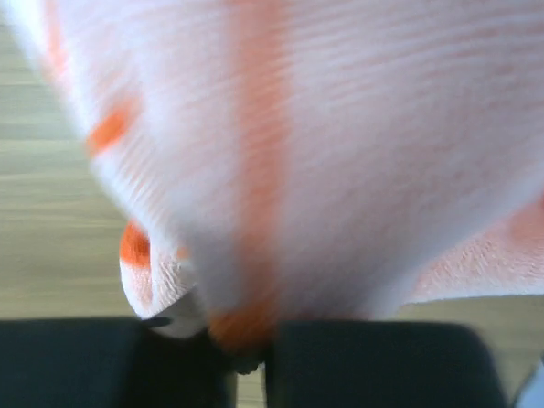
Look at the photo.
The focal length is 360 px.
Do you think the point at (2, 90) or the point at (503, 403) is closer to the camera? Answer in a sentence. Answer: Pretty sure it's the point at (503, 403).
Do you think the point at (378, 322) or the point at (502, 349) is closer to the camera? Answer in a sentence. Answer: Pretty sure it's the point at (378, 322).
Do you think the point at (27, 312) or the point at (322, 363) is closer to the camera? Answer in a sentence. Answer: Pretty sure it's the point at (322, 363).
Tell me how far into the scene the point at (74, 298) sits, measured from the camera. (Unit: centimeters) Round it. Tell me briefly. Answer: Close to 20 cm.
